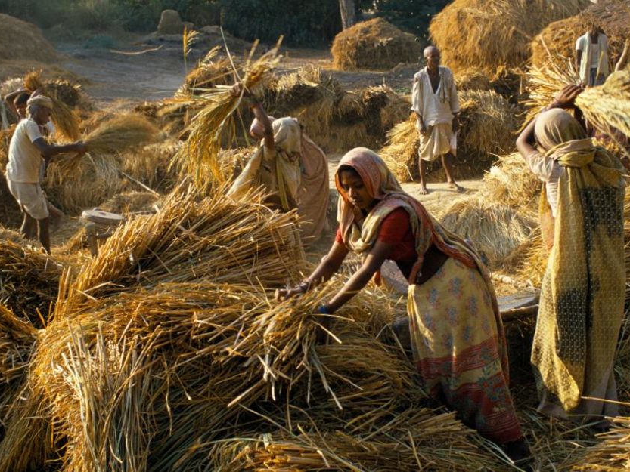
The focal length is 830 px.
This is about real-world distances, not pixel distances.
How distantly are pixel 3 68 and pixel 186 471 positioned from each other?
20.0 m

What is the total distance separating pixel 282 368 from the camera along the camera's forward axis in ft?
9.79

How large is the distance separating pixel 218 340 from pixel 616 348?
1990 mm

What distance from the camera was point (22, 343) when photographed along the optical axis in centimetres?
364

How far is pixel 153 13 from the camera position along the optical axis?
91.3 ft

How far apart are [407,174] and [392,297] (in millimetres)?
6352

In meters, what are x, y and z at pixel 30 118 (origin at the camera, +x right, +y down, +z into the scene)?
(-2.26, -0.94, 6.58)

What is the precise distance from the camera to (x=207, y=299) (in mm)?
3295

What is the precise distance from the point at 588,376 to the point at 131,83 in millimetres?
18269

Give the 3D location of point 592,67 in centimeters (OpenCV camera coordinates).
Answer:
(374, -227, 1124)

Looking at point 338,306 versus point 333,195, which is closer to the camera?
point 338,306

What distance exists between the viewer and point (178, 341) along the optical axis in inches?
123

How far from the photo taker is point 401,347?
3.54m

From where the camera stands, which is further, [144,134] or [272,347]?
[144,134]

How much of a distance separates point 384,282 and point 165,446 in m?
1.92

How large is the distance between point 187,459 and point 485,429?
1166 mm

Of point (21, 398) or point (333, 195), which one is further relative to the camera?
point (333, 195)

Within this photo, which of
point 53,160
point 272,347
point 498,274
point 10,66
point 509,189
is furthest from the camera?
point 10,66

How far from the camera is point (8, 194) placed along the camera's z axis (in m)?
9.45

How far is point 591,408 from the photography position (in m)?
3.74

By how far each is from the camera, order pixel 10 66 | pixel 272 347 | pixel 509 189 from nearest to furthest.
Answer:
1. pixel 272 347
2. pixel 509 189
3. pixel 10 66

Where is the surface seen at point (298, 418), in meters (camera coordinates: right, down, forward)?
(-0.06, 0.66, 3.02)

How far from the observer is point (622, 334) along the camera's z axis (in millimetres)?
4127
